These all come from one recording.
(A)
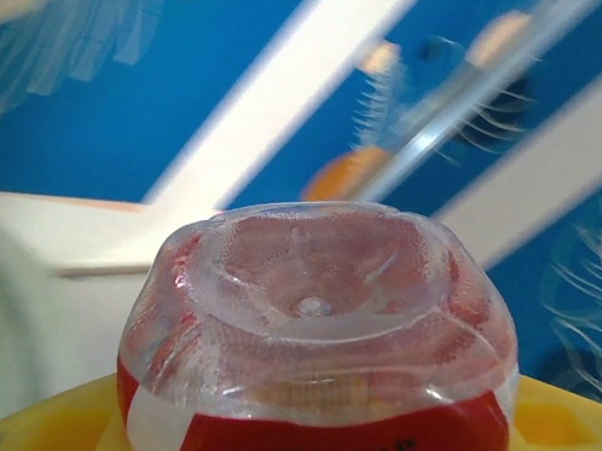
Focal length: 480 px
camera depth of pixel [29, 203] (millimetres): 485
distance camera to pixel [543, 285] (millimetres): 711
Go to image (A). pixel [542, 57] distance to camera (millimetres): 717
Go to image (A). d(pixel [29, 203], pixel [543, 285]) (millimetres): 690
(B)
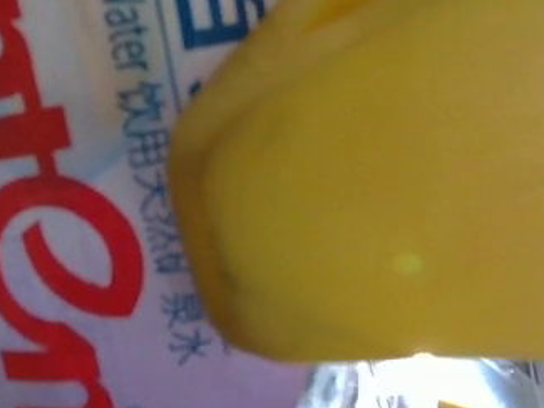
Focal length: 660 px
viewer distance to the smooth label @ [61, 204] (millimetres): 52
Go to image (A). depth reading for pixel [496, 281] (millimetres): 751
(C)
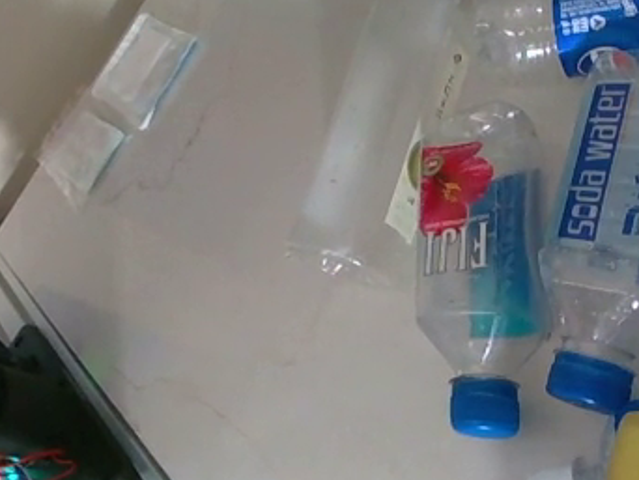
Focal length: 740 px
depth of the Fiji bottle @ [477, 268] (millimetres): 351
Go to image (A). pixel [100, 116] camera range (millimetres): 442
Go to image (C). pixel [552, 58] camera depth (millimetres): 382
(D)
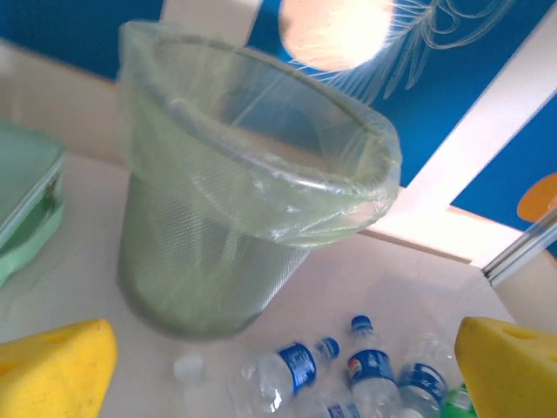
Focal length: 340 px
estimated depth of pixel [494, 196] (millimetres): 761
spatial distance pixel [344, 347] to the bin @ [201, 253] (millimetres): 297
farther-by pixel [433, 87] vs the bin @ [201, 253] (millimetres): 270
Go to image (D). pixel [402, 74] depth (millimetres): 569
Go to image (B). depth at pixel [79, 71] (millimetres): 49
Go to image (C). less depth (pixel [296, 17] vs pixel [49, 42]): pixel [296, 17]
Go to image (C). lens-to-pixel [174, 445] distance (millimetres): 486
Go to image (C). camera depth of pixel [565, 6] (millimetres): 367
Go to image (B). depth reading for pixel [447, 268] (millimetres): 39
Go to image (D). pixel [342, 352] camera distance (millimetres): 493
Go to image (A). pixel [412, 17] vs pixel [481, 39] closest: pixel [412, 17]
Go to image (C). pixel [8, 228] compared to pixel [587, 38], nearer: pixel [587, 38]
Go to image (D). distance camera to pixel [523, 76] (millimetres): 587
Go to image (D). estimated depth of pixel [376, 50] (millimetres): 542
